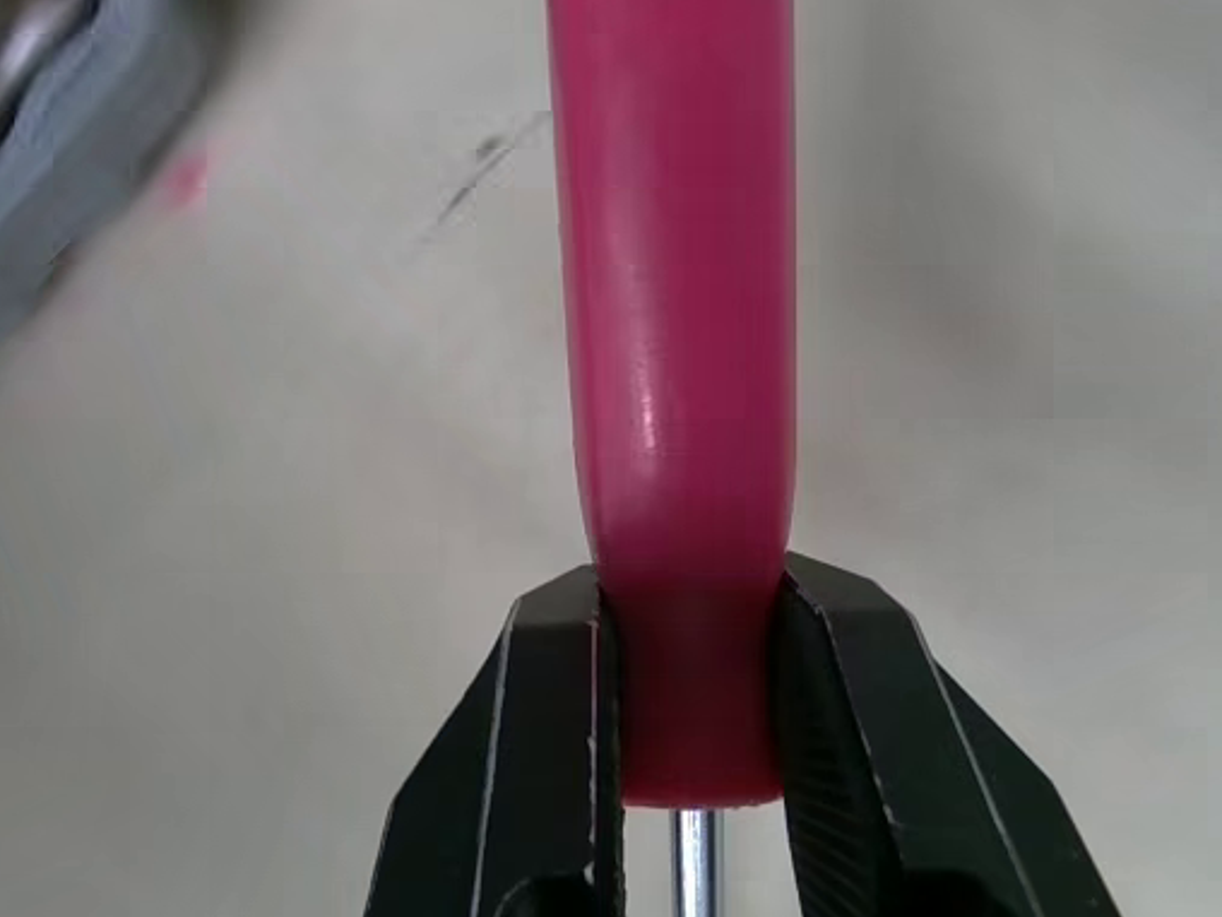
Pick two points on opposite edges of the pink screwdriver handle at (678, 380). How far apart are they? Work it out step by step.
Actual size ≈ 2.0 cm
Edge pixels: (573, 382), (795, 379)
Size in the image = √((795 − 573)² + (382 − 379)²) = 222 px
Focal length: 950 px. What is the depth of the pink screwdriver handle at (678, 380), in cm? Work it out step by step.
Distance from the camera = focal length × actual size ÷ size in the image = 950 × 2.0 ÷ 222 = 8.6 cm
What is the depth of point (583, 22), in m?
0.080
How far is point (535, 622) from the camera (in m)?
0.079
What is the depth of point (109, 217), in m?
0.145
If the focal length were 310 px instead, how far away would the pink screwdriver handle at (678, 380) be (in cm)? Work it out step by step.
Distance from the camera = focal length × actual size ÷ size in the image = 310 × 2.0 ÷ 222 = 2.8 cm
